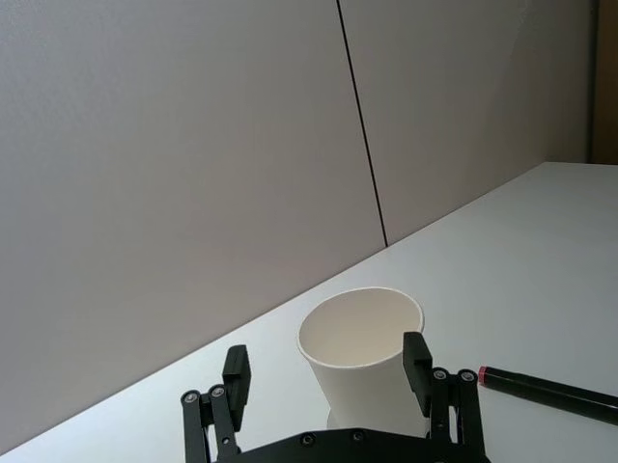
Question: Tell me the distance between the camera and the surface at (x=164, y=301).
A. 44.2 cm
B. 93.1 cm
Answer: A.

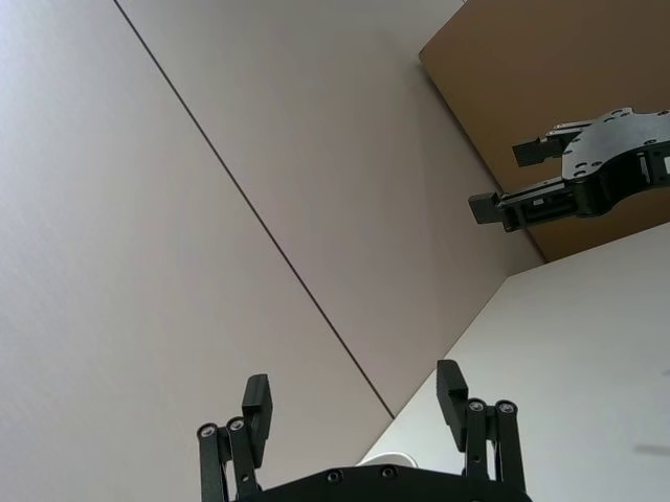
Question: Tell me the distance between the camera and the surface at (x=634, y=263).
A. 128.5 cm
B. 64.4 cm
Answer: B.

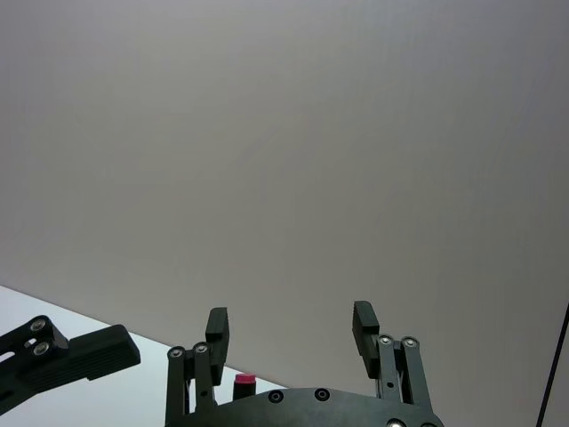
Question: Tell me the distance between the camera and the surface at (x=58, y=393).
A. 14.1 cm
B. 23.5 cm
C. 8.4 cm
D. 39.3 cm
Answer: D.

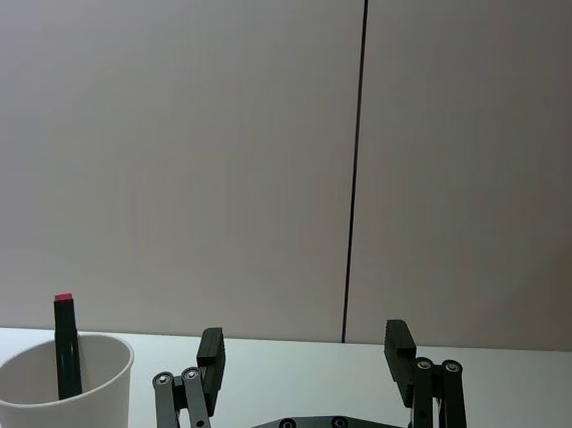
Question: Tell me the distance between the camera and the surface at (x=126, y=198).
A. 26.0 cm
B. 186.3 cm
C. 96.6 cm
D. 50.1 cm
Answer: D.

